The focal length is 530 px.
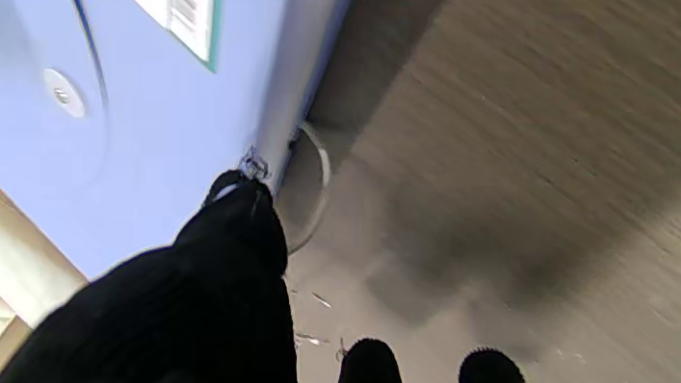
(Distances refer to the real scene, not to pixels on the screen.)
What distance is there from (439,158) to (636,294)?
56mm

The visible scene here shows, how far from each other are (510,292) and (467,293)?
0.050 feet

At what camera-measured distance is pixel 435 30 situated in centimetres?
12.5

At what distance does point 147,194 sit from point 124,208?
31 mm

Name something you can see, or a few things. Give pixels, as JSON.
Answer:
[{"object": "thin whitish string", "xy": [326, 164]}]

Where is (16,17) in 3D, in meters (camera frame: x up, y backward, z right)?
(0.073, -0.201, -0.135)

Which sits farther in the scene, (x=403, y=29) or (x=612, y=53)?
(x=403, y=29)

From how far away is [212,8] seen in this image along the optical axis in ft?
0.405

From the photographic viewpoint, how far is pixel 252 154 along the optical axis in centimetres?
15.2

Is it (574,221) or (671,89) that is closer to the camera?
(671,89)

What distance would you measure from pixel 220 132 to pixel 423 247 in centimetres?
7.4

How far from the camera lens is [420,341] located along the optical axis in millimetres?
206

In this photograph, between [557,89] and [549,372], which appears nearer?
[557,89]

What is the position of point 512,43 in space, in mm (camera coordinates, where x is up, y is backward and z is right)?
(32, -117, 36)

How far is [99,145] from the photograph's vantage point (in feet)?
0.724

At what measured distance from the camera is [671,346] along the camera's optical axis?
14.2 centimetres

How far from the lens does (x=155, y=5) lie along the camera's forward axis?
0.137 meters

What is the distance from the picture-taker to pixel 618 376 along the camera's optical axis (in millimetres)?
158
